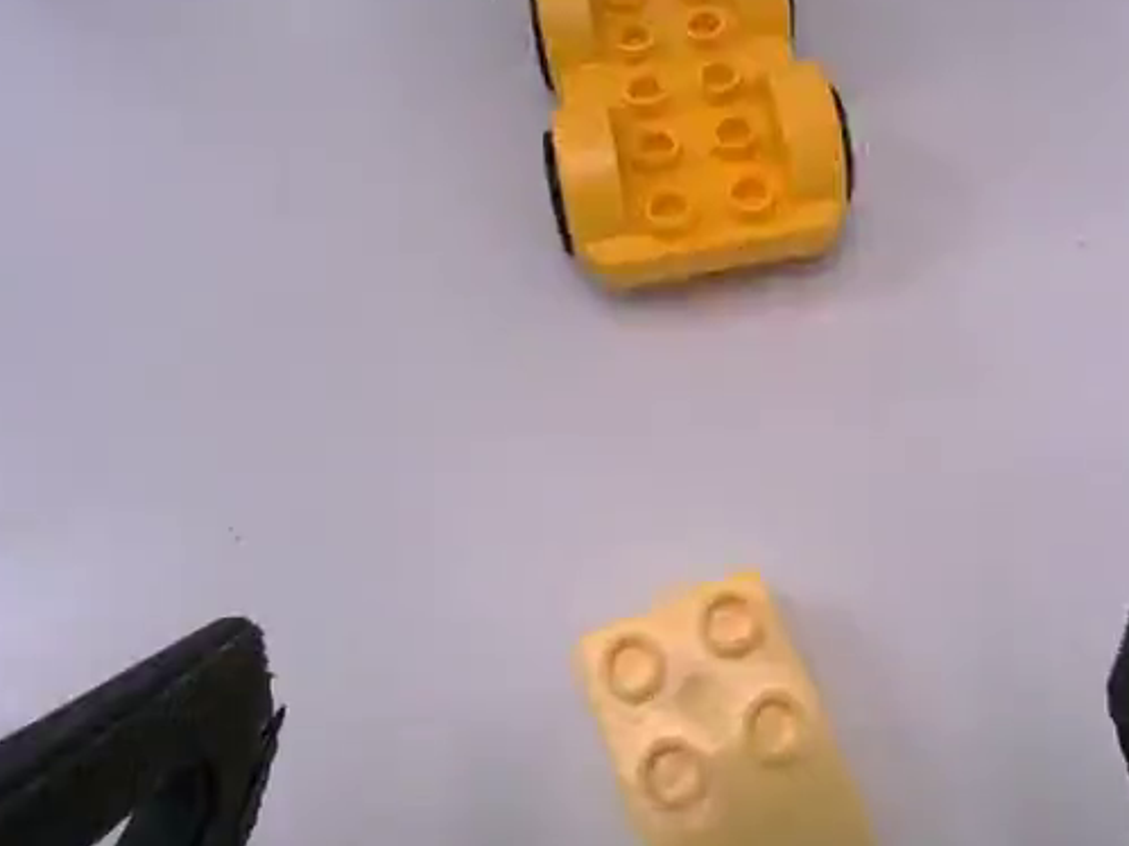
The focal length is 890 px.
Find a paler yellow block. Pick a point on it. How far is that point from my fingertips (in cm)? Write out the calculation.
Where the fingertips would meet: pixel (697, 663), depth: about 9.5 cm
Paler yellow block: pixel (736, 781), depth: about 12.6 cm
Forward = object depth - fingertip depth = 12.6 - 9.5 = 3.1 cm
Right of the fingertips: about 0.6 cm
Down from the fingertips: about 2.8 cm
Total distance = sqrt(forward^2 + right^2 + down^2) = sqrt(3.1^2 + 0.6^2 + 2.8^2) = 4.2 cm
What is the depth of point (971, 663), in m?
0.15
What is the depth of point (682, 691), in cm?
13.2
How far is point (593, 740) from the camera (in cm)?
14.8
